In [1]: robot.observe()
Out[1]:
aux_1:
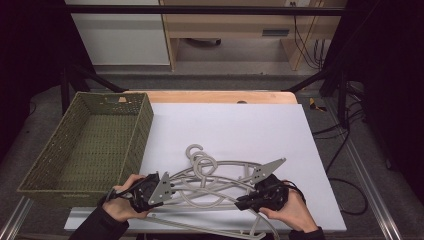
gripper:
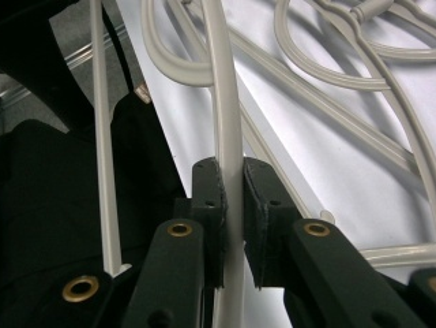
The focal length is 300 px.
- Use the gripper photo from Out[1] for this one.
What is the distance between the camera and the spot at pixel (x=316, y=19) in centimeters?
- Its depth is about 24.4 cm.
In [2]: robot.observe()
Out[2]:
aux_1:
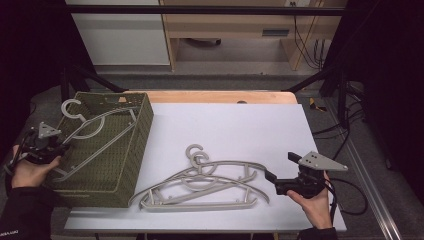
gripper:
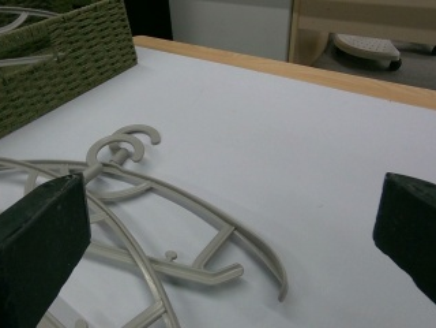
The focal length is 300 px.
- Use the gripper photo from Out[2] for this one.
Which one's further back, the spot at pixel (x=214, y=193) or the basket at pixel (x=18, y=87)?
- The basket at pixel (x=18, y=87), I'd say.
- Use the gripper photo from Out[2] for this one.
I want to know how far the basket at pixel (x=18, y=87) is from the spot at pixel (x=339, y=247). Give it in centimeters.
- Close to 44.5 cm.
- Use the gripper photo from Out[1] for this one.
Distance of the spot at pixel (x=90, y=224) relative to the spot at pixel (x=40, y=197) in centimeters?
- Approximately 6.3 cm.
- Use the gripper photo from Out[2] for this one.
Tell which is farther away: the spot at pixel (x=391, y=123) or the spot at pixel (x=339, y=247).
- The spot at pixel (x=391, y=123) is the more distant one.
